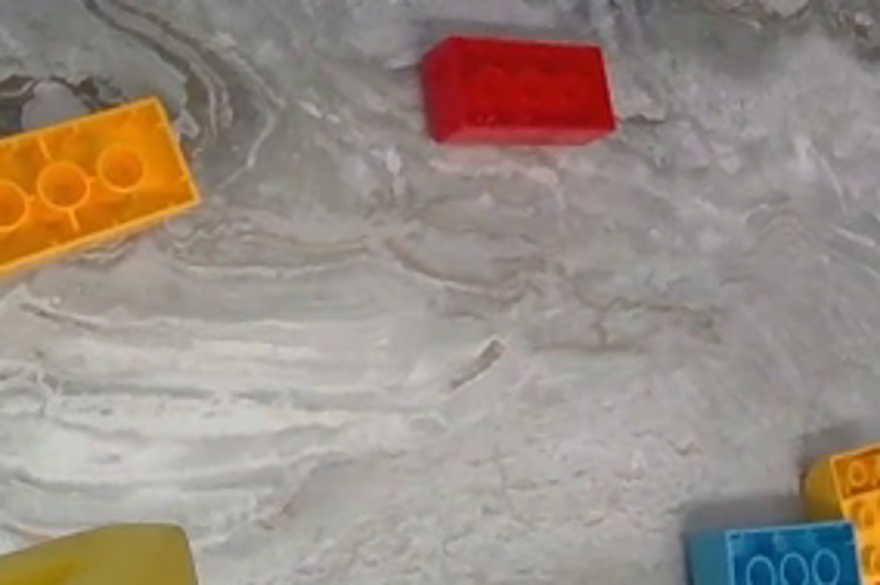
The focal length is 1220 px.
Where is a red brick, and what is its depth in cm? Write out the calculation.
Position in the image: (522, 91)
Edge pixels: (422, 91), (611, 91)
Apparent size = 611 - 422 = 189 px
Real size ~ 6.8 cm
Depth = focal length * real size / apparent size = 1220 * 6.8 / 189 = 43.9 cm
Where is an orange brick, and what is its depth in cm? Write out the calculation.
Position in the image: (54, 184)
Edge pixels: (39, 128), (77, 246)
Apparent size = sqrt((77 - 39)**2 + (246 - 128)**2) = 124 px
Real size ~ 3.2 cm
Depth = focal length * real size / apparent size = 1220 * 3.2 / 124 = 31.5 cm
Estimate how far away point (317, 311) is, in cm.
36.5
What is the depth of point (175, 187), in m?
0.327
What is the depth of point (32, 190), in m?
0.305
